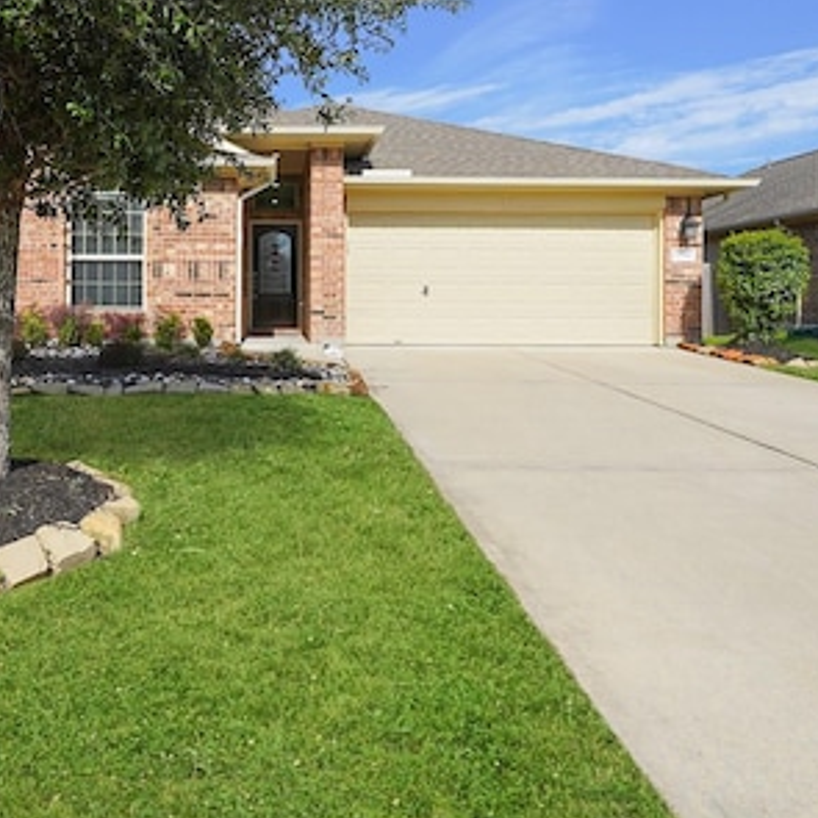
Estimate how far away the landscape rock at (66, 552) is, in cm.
411.7
